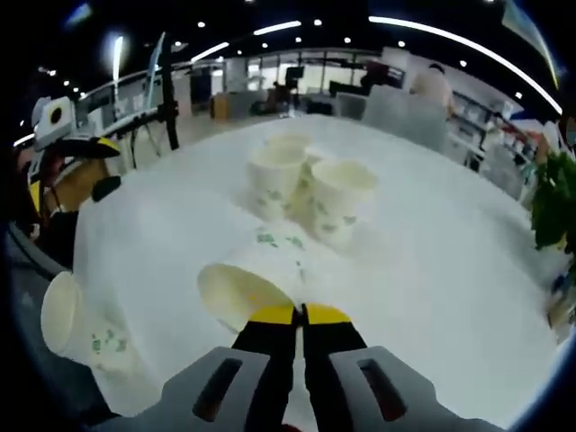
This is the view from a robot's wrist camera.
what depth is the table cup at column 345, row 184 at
18.1 cm.
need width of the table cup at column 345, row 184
6.0 cm.
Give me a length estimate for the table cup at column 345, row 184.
10.3 cm.
